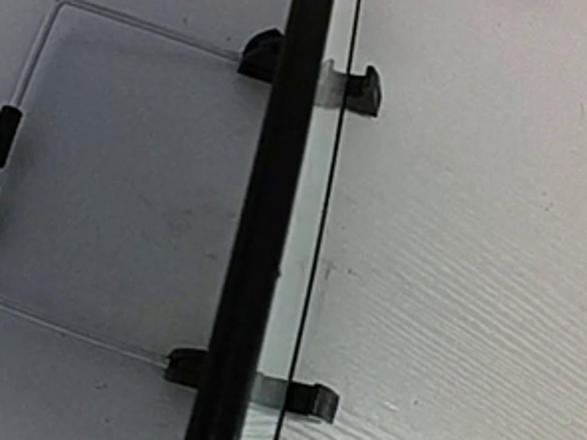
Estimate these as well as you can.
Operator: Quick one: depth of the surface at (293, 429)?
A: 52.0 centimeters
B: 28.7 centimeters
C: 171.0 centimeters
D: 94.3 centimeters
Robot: B
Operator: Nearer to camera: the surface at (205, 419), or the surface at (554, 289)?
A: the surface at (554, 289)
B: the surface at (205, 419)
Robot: B
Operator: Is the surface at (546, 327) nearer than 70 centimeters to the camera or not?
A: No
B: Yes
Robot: B
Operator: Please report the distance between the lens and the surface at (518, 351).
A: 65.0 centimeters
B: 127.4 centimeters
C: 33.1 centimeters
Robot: C
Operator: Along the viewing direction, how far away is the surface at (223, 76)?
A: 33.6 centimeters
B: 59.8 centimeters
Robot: A
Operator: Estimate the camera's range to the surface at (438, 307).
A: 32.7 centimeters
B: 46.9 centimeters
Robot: A
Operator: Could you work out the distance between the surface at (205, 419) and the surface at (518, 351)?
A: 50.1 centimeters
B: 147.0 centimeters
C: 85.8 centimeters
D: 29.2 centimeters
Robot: D
